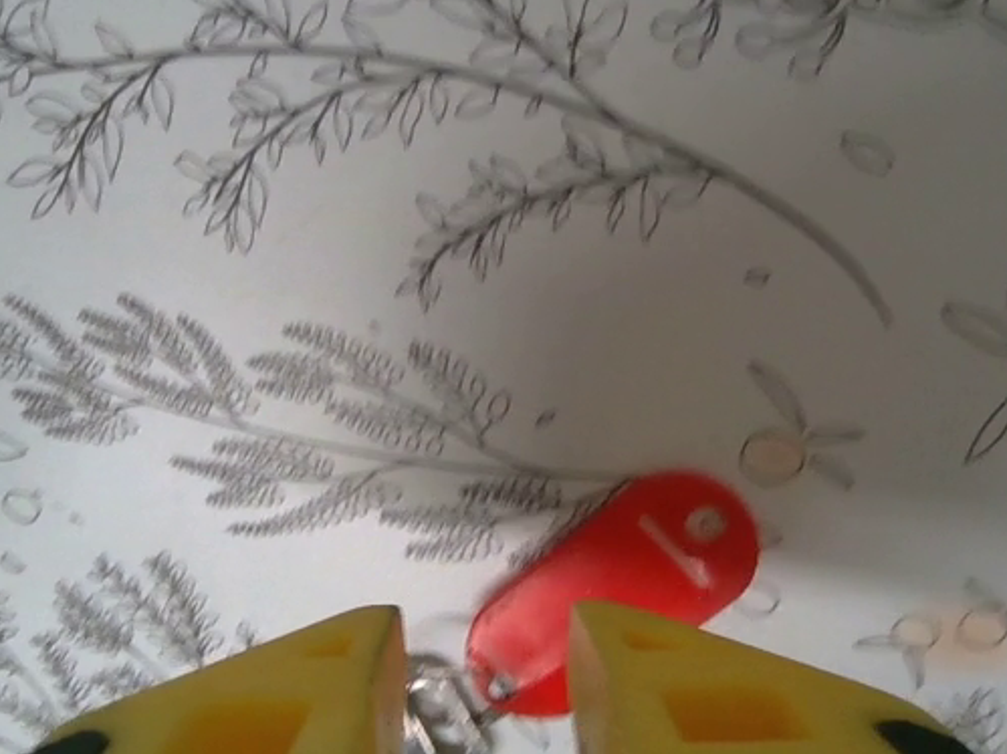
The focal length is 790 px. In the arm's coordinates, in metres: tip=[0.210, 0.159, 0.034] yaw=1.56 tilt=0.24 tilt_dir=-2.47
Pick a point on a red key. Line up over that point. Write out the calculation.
Red key: pixel (670, 549)
Spot straight below the gripper: (511, 533)
Gap right in the picture ≈ 0.023 m
Gap up in the picture ≈ 0.000 m
Picture right, in the arm's axes = (cos(yaw), sin(yaw)) = (cos(1.56), sin(1.56)) = (0.011, 1.000)
Picture up, in the arm's axes = (-sin(yaw), cos(yaw)) = (-1.000, 0.011)
Move = gap right * picture right + gap up * picture up = 0.023 * (0.011, 1.000) + 0.000 * (-1.000, 0.011) = (0.000, 0.023) m
Goal = tip + move = (0.210, 0.159) + (0.000, 0.023) = (0.210, 0.182) m
Distance to move = sqrt(0.000^2 + 0.023^2) = 0.023 m
Lined up before the move (within 0.02 m)? 0.023 >= 0.02, so no
